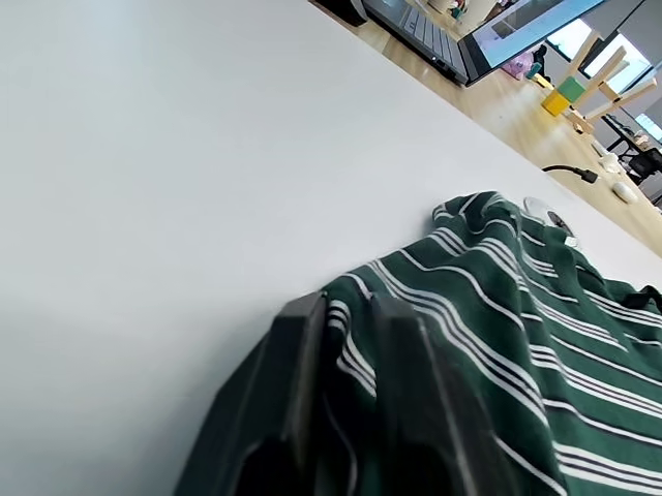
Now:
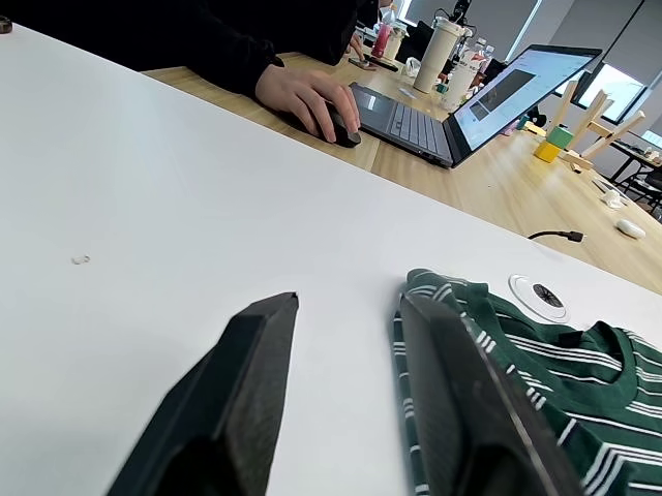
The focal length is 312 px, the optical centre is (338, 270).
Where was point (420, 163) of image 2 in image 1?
[433, 72]
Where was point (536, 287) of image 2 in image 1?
[550, 214]
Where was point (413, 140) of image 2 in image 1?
[428, 44]
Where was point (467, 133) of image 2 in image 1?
[486, 51]
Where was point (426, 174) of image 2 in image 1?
[439, 84]
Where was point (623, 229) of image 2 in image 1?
[617, 192]
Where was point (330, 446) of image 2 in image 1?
hidden
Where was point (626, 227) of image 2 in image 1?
[621, 190]
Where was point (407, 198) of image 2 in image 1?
[420, 94]
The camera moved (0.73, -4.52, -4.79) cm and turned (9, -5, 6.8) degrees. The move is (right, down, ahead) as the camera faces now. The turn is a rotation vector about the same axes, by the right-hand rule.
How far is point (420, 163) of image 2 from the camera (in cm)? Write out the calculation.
Same point in image 1: (433, 72)
Lens distortion: small
Corrected for the turn = (433, 72) rotated by (-9, 5, -6.8) degrees = (434, 120)
Shift in y = 120 - 163 = -43 px
Pixels from centre = 120 - 270 = -150 px
Depth = (focal length * move down - pixels from centre * move ahead) / shift = (312 * (-4.52) - (-150) * (-4.79)) / (-43) = (-1410.24 - 718.5) / (-43) = -2128.74 / (-43) = 49.5 cm
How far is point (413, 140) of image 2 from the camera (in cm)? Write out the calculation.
Same point in image 1: (428, 44)
Lens distortion: small
Corrected for the turn = (428, 44) rotated by (-9, 5, -6.8) degrees = (425, 98)
Shift in y = 98 - 140 = -42 px
Pixels from centre = 98 - 270 = -172 px
Depth = (focal length * move down - pixels from centre * move ahead) / shift = (312 * (-4.52) - (-172) * (-4.79)) / (-42) = (-1410.24 - 823.88) / (-42) = -2234.12 / (-42) = 53.2 cm
